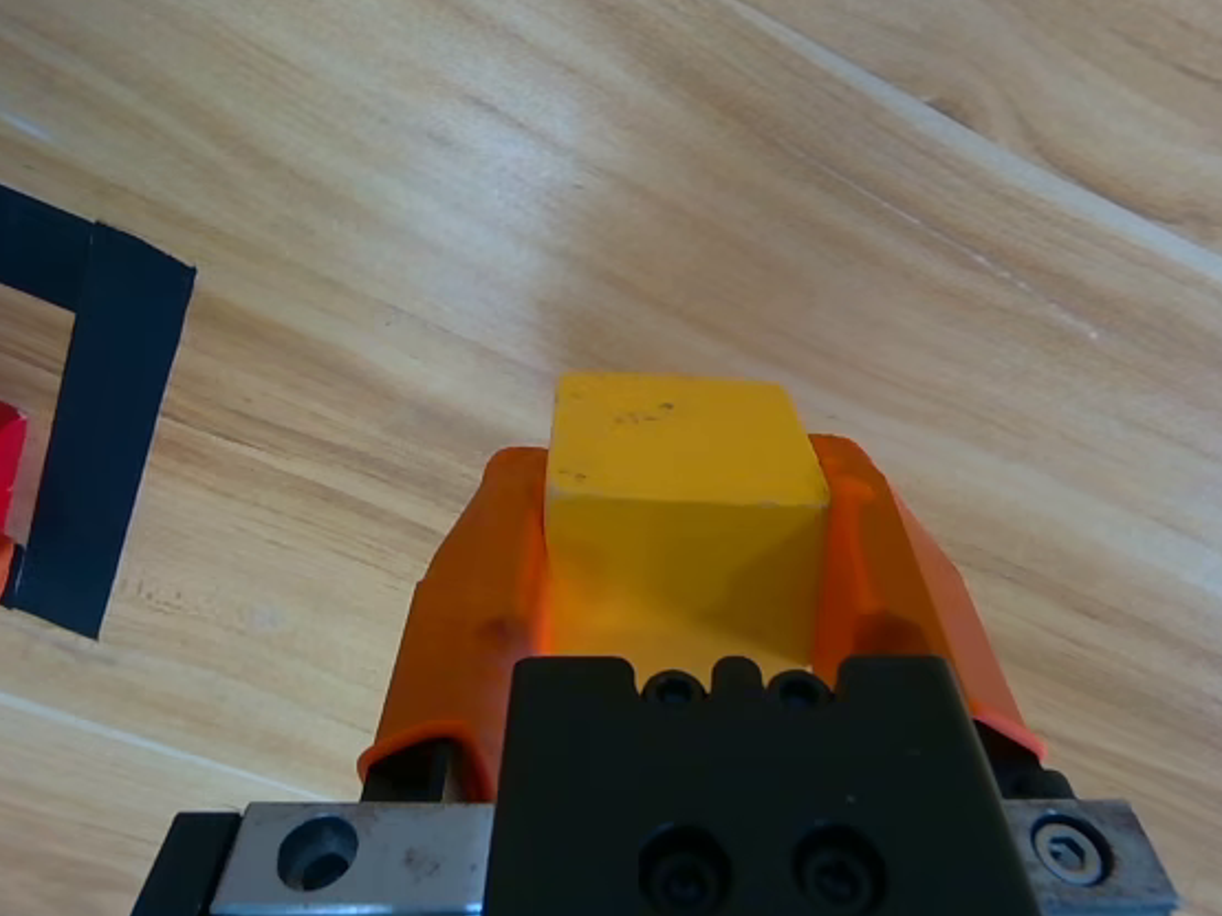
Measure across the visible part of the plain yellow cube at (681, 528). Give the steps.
True size ≈ 3.9 cm
Endpoints: (547, 528), (824, 528)
Apparent size = 824 - 547 = 277 px
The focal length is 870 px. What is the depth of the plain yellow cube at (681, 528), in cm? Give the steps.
Depth = focal length * true size / apparent size = 870 * 3.9 / 277 = 12.2 cm
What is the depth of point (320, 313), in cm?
17.1
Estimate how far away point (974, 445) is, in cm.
18.4
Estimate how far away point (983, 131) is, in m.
0.156
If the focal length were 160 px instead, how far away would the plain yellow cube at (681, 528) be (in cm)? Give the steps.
Depth = focal length * true size / apparent size = 160 * 3.9 / 277 = 2.3 cm
